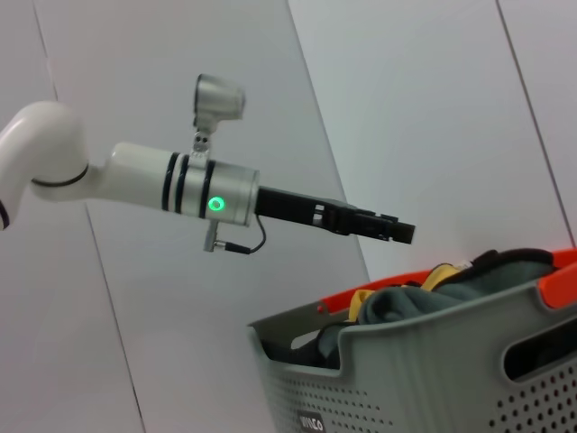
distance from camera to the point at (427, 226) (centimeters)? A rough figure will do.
70
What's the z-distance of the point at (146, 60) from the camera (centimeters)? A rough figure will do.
76
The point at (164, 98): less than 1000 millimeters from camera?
yes
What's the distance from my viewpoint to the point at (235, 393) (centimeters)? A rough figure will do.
74
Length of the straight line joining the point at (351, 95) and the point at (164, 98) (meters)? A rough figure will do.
0.26
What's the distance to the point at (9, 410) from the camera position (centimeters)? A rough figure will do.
62
